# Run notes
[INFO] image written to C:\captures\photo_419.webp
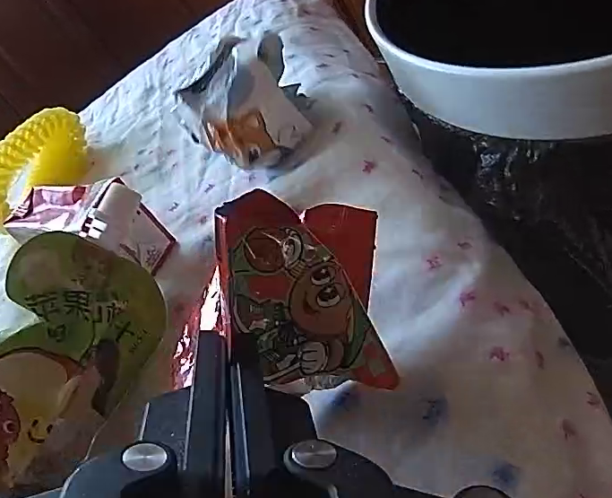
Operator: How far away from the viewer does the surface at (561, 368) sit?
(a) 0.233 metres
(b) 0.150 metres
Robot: b
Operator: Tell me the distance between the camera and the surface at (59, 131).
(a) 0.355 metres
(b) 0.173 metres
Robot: a
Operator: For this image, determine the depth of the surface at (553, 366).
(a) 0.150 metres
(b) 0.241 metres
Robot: a
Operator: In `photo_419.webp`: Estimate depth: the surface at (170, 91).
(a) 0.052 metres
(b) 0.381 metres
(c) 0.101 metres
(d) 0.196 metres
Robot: b
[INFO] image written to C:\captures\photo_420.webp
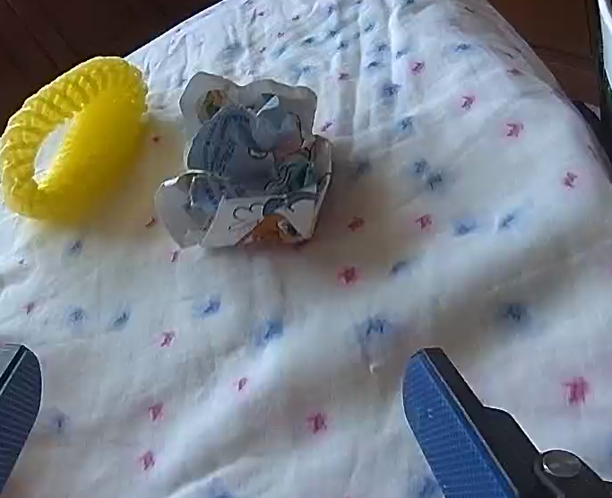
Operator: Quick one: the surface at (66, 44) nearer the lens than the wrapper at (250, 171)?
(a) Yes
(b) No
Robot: b
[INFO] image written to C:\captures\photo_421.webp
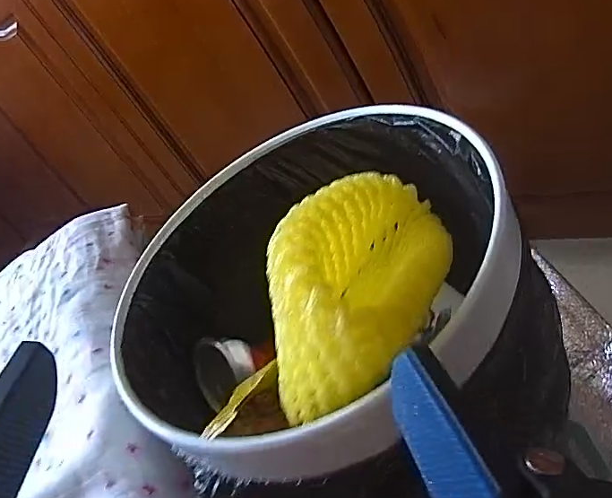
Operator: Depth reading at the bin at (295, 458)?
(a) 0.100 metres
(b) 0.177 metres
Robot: b
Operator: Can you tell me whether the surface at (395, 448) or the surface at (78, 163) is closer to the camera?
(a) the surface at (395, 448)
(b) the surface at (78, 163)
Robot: a
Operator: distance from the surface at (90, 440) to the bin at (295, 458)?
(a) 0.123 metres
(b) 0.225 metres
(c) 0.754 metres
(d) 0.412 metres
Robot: a
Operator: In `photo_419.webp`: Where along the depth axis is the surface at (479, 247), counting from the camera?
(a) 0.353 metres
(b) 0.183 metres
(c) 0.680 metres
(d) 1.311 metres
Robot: b
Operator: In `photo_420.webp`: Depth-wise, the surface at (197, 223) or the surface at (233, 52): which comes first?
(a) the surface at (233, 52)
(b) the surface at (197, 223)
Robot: b
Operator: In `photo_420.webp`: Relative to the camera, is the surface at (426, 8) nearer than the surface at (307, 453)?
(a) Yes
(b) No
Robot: b
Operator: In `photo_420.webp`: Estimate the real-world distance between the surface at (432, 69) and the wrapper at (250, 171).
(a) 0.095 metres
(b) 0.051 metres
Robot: a
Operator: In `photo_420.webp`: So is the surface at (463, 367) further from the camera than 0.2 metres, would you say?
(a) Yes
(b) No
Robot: b
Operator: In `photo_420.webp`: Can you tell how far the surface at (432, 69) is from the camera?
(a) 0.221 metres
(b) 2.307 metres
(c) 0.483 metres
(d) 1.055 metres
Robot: a
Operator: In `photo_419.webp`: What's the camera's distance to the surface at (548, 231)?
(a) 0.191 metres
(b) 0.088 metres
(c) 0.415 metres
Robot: a
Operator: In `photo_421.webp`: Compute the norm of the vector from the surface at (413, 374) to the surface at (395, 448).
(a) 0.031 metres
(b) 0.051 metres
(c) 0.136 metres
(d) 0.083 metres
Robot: d
